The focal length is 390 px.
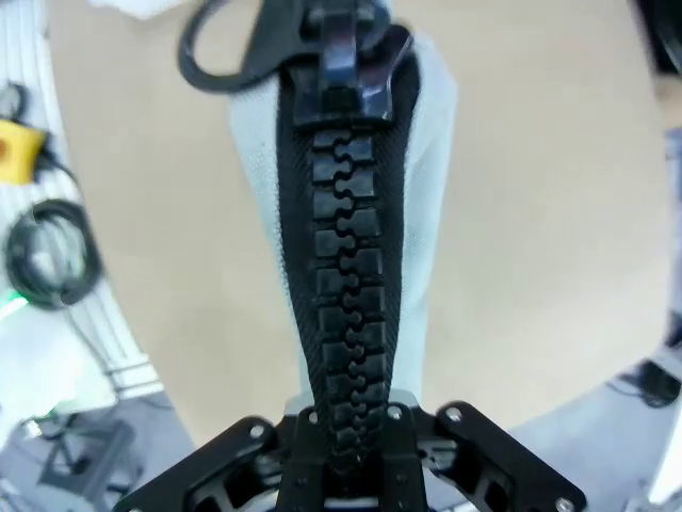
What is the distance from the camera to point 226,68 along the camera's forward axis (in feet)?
0.897

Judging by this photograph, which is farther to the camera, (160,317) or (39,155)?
(39,155)

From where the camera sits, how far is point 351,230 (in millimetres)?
78

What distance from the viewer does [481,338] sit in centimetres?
35.7

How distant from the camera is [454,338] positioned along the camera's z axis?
0.354 m

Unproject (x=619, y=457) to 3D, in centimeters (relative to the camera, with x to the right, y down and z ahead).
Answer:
(153.5, 106.8, 154.2)

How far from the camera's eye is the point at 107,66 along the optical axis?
26.0 centimetres

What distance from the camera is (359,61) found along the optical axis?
0.249 ft

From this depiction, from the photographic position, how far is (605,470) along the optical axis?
155.7 cm

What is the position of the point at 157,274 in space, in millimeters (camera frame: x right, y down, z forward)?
(-162, 10, 314)

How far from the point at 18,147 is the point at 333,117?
0.482 meters

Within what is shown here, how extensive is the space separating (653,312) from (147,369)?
2.232 ft

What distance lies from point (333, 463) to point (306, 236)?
5.7 centimetres

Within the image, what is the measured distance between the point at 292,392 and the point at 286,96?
0.321m

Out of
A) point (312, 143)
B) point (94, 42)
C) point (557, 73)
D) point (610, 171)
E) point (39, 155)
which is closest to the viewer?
point (312, 143)

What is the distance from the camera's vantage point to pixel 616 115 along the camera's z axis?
306 millimetres

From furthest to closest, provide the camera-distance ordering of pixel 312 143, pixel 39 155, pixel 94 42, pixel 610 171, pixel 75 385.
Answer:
1. pixel 75 385
2. pixel 39 155
3. pixel 610 171
4. pixel 94 42
5. pixel 312 143

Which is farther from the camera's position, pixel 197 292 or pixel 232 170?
pixel 197 292

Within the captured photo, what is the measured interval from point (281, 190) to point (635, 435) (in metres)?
2.364

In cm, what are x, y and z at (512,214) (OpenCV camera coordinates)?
(15.4, -4.4, 32.5)

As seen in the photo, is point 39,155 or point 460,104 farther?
point 39,155

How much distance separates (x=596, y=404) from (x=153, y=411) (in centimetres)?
190.6

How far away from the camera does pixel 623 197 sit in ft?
1.085
